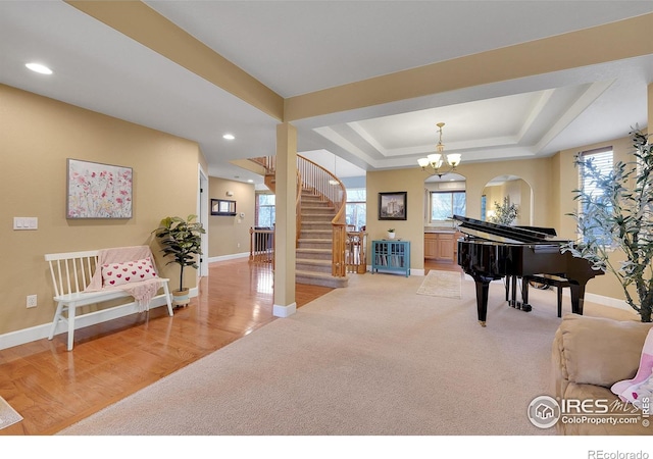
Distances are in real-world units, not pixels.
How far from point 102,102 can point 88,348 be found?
2491 mm

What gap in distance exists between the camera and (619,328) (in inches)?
49.4

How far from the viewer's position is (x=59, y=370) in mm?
2096

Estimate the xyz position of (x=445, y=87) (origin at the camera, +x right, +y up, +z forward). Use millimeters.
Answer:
(1109, 1327, 2453)

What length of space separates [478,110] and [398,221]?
304 centimetres

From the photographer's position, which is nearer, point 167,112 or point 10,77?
point 10,77

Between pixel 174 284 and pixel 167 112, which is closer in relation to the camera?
pixel 167 112

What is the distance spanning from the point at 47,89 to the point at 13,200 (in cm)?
110

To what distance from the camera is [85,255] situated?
293 centimetres

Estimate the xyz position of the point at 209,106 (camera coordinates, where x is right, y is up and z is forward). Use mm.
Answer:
(-1280, 1347, 2881)

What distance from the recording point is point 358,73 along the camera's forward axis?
2.69m

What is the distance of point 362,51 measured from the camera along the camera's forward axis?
2344 millimetres

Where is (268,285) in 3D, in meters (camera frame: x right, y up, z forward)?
(-1.08, -1.05, 4.95)

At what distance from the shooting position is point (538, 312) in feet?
11.5

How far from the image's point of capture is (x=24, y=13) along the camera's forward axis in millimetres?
1564

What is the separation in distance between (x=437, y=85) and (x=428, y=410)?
2666 millimetres

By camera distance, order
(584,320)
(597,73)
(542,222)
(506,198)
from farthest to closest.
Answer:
(506,198)
(542,222)
(597,73)
(584,320)

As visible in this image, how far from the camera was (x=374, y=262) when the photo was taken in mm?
6285

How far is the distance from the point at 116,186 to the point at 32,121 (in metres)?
0.89

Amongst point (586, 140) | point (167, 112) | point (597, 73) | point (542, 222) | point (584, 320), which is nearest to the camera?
point (584, 320)

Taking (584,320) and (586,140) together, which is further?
(586,140)

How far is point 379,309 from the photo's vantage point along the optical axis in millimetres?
3602

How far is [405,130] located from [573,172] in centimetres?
291
